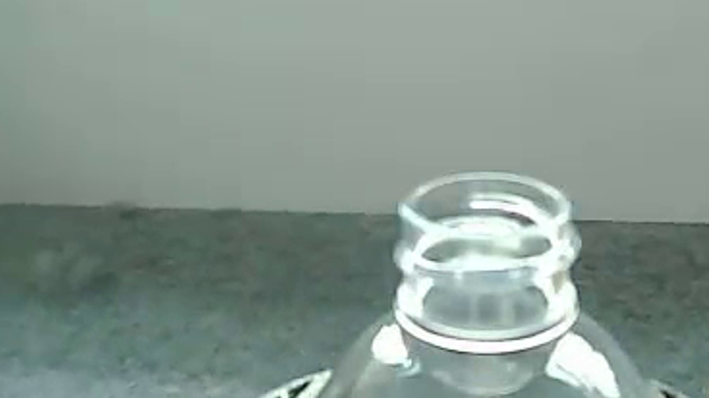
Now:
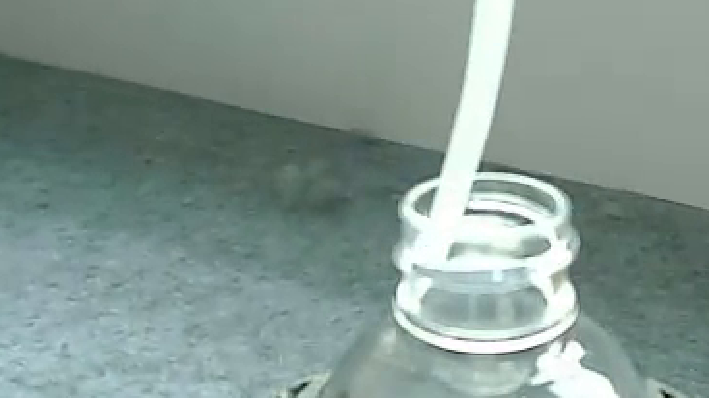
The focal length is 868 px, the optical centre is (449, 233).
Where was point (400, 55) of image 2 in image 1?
[148, 120]
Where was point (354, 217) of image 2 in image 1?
[122, 292]
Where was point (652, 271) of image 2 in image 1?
hidden
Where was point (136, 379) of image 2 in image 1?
out of view
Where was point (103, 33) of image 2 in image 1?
out of view
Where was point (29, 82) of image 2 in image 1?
out of view
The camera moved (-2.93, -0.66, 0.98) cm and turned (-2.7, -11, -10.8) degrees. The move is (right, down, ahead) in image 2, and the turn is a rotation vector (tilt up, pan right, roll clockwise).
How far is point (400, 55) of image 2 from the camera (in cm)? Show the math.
In image 1: (148, 120)
Lens distortion: small
Without the rotation = (148, 120) rotated by (2.7, 11, 10.8) degrees = (351, 47)
Disparity in x = 351 - 400 = -49 px
Pixels from centre = 351 - 449 = -98 px
Depth = (focal length * move right - pixels from centre * move ahead) / disparity = (868 * (-2.93) - (-98) * 0.98) / (-49) = (-2543.24 - (-96.04)) / (-49) = -2447.2 / (-49) = 49.9 cm
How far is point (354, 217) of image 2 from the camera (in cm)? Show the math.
In image 1: (122, 292)
Lens distortion: small
Without the rotation = (122, 292) rotated by (2.7, 11, 10.8) degrees = (300, 205)
Disparity in x = 300 - 354 = -54 px
Pixels from centre = 300 - 449 = -149 px
Depth = (focal length * move right - pixels from centre * move ahead) / disparity = (868 * (-2.93) - (-149) * 0.98) / (-54) = (-2543.24 - (-146.02)) / (-54) = -2397.22 / (-54) = 44.4 cm
